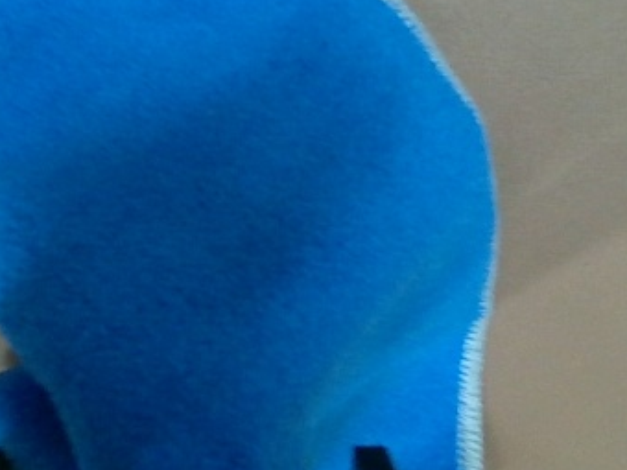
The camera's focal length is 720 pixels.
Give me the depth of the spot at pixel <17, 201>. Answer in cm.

about 15.2cm

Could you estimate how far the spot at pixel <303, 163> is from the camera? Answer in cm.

about 15.9cm

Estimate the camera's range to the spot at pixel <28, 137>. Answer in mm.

about 155mm

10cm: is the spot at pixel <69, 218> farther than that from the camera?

yes

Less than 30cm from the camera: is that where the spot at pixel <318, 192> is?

yes

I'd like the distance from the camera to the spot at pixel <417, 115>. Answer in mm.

about 169mm

